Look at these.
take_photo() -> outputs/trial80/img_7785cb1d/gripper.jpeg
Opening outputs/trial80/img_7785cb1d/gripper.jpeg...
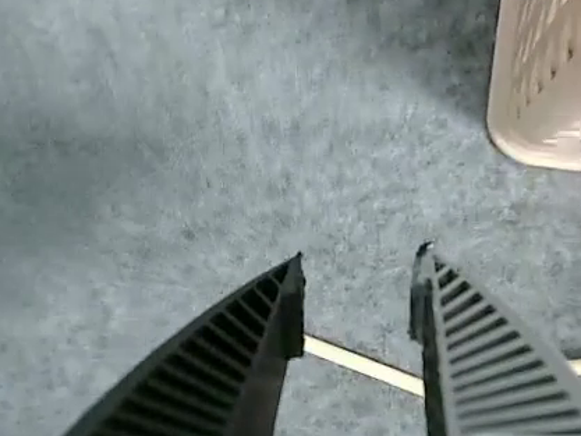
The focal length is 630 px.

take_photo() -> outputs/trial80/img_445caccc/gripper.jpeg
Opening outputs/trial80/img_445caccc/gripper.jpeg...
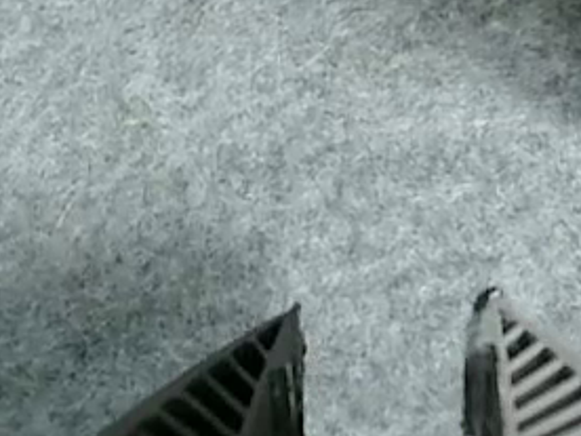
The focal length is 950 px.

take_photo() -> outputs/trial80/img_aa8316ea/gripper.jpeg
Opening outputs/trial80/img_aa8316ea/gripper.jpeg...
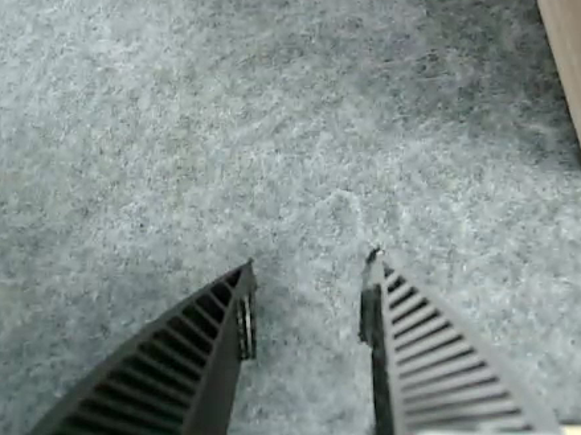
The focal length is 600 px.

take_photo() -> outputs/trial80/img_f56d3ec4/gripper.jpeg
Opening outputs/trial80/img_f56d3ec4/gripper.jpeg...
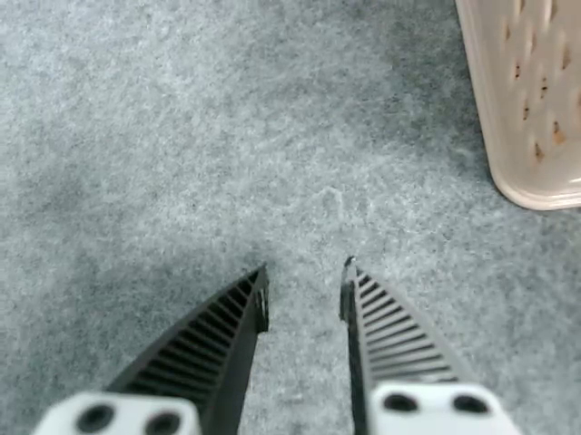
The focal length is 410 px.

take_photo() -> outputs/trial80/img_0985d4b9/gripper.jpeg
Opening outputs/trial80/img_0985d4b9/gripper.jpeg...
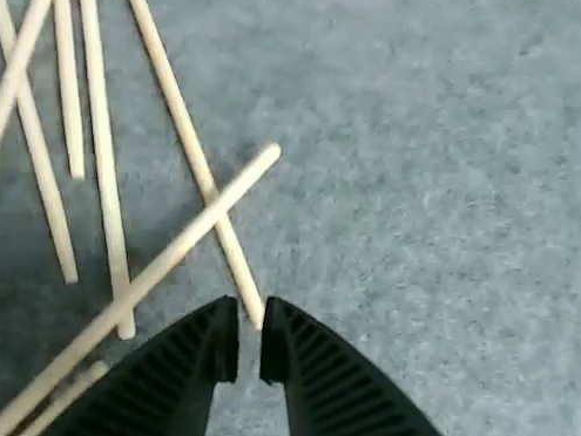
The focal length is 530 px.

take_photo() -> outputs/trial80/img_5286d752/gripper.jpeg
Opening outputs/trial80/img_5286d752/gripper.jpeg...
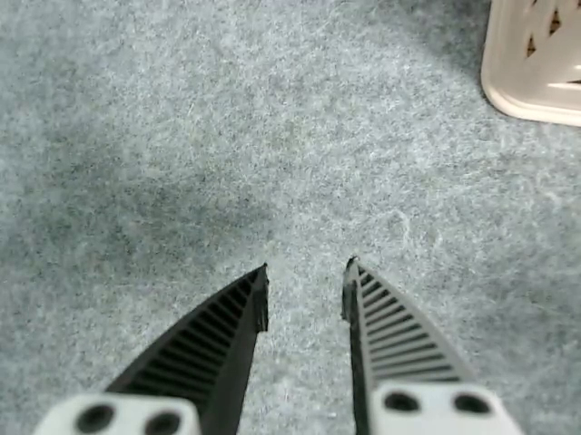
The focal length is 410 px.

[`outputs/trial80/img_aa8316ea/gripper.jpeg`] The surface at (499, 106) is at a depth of 170mm.
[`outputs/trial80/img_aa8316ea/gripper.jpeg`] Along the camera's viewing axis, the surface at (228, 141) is 187mm out.
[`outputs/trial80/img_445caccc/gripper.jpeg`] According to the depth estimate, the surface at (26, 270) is 210mm from the camera.
